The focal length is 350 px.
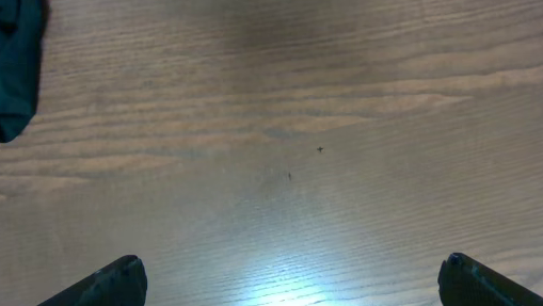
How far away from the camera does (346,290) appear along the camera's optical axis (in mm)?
319

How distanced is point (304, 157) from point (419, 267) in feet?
0.496

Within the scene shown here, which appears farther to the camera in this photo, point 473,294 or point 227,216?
point 227,216

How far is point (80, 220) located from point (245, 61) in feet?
0.694

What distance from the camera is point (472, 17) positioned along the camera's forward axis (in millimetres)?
337

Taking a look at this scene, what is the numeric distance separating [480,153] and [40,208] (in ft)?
1.374

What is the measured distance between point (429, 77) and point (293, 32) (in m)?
0.141

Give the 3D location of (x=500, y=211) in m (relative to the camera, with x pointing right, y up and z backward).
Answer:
(0.224, -0.057, -0.322)

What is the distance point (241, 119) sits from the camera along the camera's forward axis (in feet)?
1.087

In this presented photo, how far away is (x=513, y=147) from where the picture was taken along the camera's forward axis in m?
0.327

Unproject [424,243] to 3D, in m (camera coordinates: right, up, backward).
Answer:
(0.145, -0.086, -0.321)

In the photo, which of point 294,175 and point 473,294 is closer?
point 473,294

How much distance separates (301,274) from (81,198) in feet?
0.700

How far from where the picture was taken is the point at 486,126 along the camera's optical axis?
0.329 meters

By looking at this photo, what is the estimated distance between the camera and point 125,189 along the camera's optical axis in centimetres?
32.7

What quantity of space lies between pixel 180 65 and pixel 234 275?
0.203 metres

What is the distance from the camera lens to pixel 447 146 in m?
0.328

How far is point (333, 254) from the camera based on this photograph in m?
0.322

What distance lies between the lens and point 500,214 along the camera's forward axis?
0.322m

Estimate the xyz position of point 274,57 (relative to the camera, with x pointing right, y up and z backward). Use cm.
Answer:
(0.3, 9.3, -33.6)
